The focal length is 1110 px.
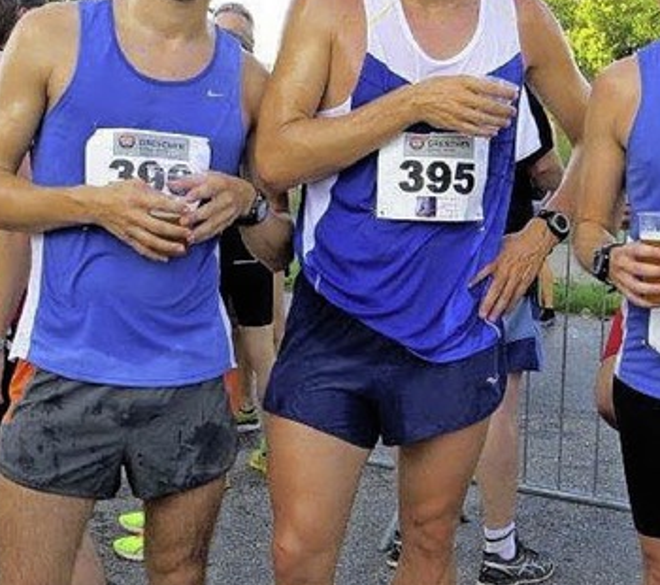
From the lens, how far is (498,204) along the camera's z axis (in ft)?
8.22

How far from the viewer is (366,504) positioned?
4873 millimetres

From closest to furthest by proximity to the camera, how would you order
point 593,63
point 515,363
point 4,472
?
point 4,472, point 515,363, point 593,63

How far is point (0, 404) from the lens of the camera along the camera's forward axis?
2.71 m

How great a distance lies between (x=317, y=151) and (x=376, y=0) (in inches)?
14.1

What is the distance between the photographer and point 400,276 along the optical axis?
238 cm

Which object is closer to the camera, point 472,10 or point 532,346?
point 472,10

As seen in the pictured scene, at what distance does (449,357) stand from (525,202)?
146 centimetres

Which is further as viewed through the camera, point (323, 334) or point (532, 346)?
point (532, 346)

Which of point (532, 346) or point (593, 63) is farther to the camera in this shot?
point (593, 63)

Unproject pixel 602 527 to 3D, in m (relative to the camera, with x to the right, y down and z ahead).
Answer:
(1.14, 0.98, 4.54)

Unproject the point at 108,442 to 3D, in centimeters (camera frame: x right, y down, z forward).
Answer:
(-45, 30, 225)

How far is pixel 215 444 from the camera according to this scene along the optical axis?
2.38 meters

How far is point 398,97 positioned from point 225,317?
0.64m

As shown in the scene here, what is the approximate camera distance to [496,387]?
2.51 m

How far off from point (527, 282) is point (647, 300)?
0.31 m

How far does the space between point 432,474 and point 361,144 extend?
760mm

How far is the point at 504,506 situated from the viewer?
12.8ft

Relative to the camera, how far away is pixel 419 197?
7.71ft

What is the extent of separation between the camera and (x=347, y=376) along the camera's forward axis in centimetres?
238

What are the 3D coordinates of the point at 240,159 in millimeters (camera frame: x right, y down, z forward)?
(-192, -286, 2436)

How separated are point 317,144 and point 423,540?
37.6 inches

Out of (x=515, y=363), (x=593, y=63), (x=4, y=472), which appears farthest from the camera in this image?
(x=593, y=63)
